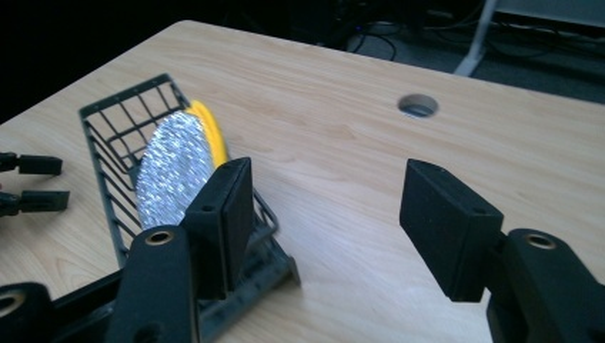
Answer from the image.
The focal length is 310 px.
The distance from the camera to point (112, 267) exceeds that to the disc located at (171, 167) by 73 mm.
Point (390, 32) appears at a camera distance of 1684 mm.
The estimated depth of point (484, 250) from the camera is 71 mm.
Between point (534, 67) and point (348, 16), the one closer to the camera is point (534, 67).
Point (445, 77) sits 422 mm from the camera.
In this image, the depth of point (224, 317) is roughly 227 mm.
